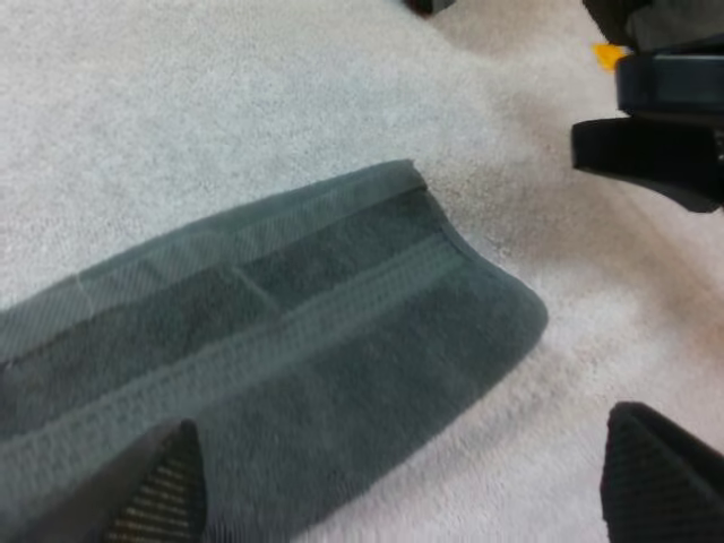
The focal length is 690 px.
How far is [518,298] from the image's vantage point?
0.386 m

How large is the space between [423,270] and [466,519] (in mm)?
132

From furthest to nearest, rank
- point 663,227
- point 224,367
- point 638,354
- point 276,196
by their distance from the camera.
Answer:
point 663,227 → point 638,354 → point 276,196 → point 224,367

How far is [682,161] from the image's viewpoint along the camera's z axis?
0.997 ft

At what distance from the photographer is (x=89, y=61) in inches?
13.38

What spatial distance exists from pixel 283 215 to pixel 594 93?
0.345 meters

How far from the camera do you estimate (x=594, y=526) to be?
37.3cm

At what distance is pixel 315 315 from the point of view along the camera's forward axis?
33.8cm

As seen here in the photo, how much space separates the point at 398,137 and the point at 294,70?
0.244 ft

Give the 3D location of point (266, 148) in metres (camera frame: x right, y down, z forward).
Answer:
(-0.060, -0.073, 0.373)

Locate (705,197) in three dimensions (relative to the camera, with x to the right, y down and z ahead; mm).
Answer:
(148, -39, 314)

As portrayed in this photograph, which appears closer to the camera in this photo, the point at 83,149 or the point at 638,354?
the point at 83,149

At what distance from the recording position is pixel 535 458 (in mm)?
372

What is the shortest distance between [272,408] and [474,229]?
18.7 cm

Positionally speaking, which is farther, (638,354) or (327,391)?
(638,354)

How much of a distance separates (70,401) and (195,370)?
5.0 cm

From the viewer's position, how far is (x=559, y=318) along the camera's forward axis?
432 millimetres

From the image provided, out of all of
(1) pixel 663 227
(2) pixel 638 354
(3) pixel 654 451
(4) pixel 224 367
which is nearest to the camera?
(3) pixel 654 451

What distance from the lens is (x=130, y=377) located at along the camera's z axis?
283 millimetres

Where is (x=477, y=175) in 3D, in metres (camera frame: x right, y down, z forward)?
(0.066, -0.071, 0.454)

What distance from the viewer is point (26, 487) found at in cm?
24.8

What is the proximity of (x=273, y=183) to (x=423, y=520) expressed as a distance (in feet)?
0.609
